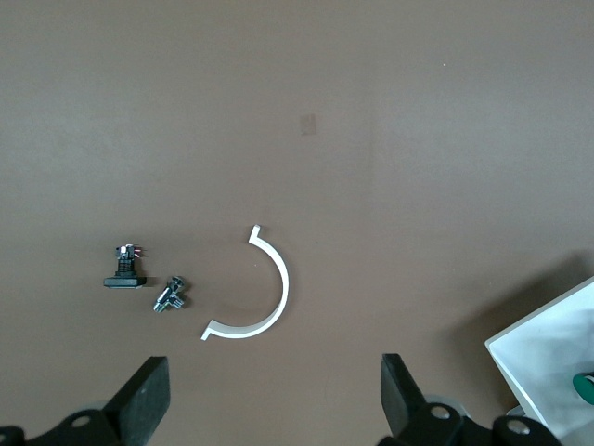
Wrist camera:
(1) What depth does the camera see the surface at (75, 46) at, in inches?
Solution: Somewhere near 20.0 inches.
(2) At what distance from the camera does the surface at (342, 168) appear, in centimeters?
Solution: The camera is 53.5 centimeters from the surface at (342, 168).
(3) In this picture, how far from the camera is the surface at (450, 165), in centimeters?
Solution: Estimated at 53.6 centimeters.
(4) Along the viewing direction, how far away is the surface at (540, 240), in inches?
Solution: 21.7 inches or so.
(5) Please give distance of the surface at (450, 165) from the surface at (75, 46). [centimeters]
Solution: My estimate is 57.0 centimeters.
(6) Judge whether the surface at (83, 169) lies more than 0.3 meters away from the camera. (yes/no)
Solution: yes
